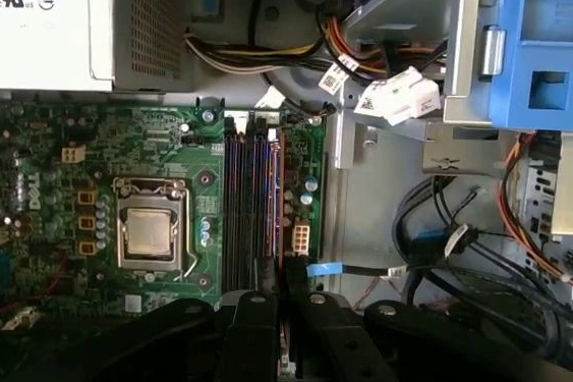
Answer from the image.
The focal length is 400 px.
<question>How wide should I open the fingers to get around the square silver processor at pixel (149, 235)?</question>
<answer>roughly 0.031 m</answer>
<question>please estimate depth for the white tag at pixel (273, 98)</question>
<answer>roughly 0.272 m</answer>
